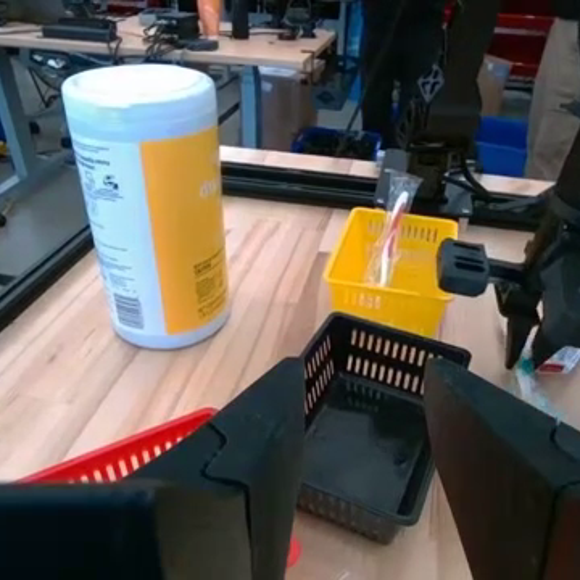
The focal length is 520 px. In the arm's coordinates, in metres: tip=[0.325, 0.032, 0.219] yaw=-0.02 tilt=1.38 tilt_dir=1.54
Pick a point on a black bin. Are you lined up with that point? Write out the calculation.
Black bin: pixel (368, 466)
Where the gripper would land if lowered vertically: below the picture
Offset right in the picture ≈ 0.033 m
Offset up in the picture ≈ 0.167 m
Picture right, in the arm's axes = (cos(yaw), sin(yaw)) = (cos(-0.02), sin(-0.02)) = (1.000, -0.020)
Picture up, in the arm's axes = (-sin(yaw), cos(yaw)) = (0.020, 1.000)
Move = offset right * picture right + offset up * picture up = 0.033 * (1.000, -0.020) + 0.167 * (0.020, 1.000) = (0.036, 0.166) m
New position = tip + move = (0.325, 0.032) + (0.036, 0.166) = (0.361, 0.198) m
Length of the move = sqrt(0.036^2 + 0.166^2) = 0.170 m
Lined up (within 0.02 m)? 0.170 >= 0.02, so no
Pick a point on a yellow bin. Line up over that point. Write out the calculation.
Yellow bin: pixel (403, 305)
Where the gripper would land if lowered vertically: below the picture
Offset right in the picture ≈ 0.069 m
Offset up in the picture ≈ 0.301 m
Picture right, in the arm's axes = (cos(yaw), sin(yaw)) = (cos(-0.02), sin(-0.02)) = (1.000, -0.020)
Picture up, in the arm's axes = (-sin(yaw), cos(yaw)) = (0.020, 1.000)
Move = offset right * picture right + offset up * picture up = 0.069 * (1.000, -0.020) + 0.301 * (0.020, 1.000) = (0.075, 0.300) m
New position = tip + move = (0.325, 0.032) + (0.075, 0.300) = (0.400, 0.332) m
Length of the move = sqrt(0.075^2 + 0.300^2) = 0.309 m
Lined up already (within 0.02 m)? 0.309 >= 0.02, so no
